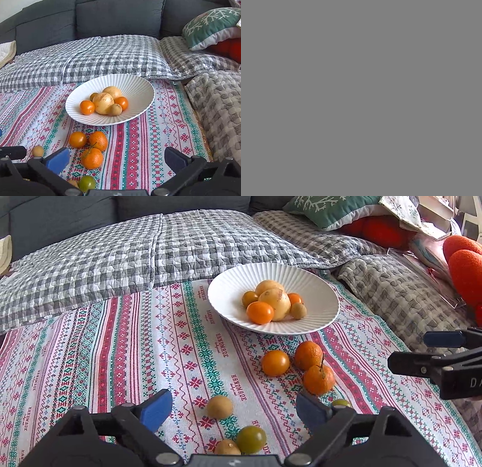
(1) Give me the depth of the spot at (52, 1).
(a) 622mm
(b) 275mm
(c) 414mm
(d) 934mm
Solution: d
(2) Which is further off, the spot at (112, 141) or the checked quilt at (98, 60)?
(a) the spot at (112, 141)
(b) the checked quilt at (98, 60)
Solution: b
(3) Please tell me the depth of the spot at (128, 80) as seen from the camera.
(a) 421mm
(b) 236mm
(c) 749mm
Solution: a
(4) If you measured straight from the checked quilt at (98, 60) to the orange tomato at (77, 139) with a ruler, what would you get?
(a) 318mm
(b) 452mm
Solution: a
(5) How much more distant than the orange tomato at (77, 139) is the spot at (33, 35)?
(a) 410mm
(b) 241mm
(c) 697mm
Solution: c
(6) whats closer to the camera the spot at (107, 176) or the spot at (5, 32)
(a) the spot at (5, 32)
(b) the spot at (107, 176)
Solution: b
